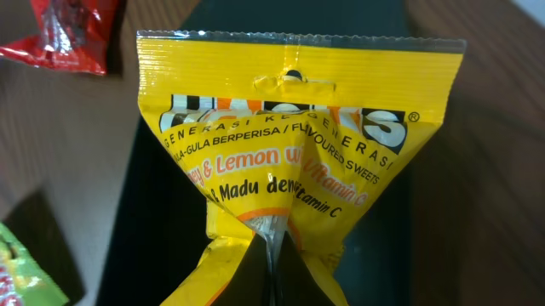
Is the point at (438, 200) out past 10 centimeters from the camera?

yes

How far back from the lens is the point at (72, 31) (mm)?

That's 302 millimeters.

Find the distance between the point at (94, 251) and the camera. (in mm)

Somewhere near 276 millimeters.

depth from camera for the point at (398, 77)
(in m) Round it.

0.10 meters from the camera.

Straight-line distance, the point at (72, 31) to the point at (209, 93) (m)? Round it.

The distance is about 0.30 meters.

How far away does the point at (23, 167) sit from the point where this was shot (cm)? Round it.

It's roughly 32 centimeters from the lens.

